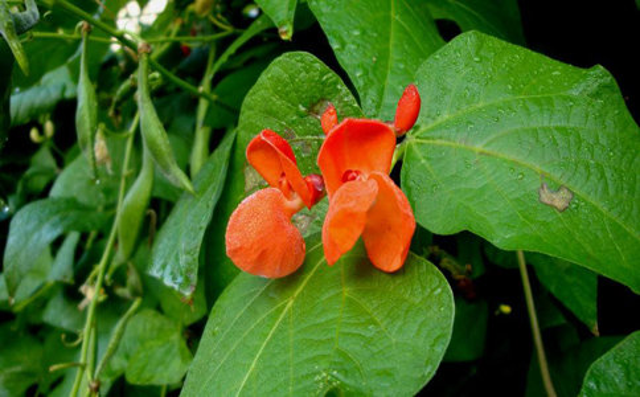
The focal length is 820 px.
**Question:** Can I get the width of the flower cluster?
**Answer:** 2.2 in

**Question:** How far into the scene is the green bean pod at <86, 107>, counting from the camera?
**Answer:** 10.1 in

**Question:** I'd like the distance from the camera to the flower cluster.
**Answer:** 7.3 in

